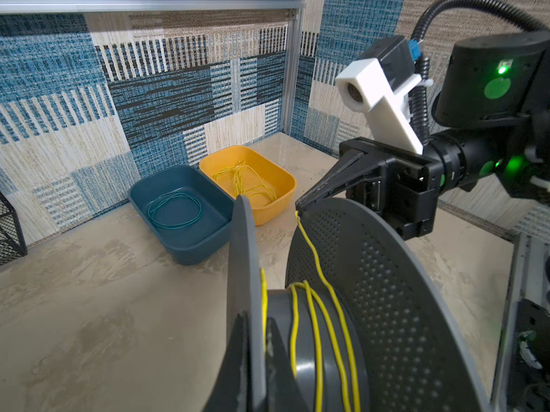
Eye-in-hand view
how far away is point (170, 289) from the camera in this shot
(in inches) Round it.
The distance between the camera and point (170, 289) comes out to 16 inches.
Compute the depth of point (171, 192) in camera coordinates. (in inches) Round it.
Along the camera's viewing axis, point (171, 192) is 23 inches out.
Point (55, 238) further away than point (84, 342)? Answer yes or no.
Yes
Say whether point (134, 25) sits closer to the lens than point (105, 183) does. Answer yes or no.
Yes
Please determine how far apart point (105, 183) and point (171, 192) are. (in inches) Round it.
The distance separating point (105, 183) and point (171, 192) is roughly 6 inches.
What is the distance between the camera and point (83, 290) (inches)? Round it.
In this image, the depth of point (83, 290) is roughly 15 inches.
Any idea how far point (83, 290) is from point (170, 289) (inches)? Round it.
The distance of point (83, 290) from point (170, 289) is about 6 inches.
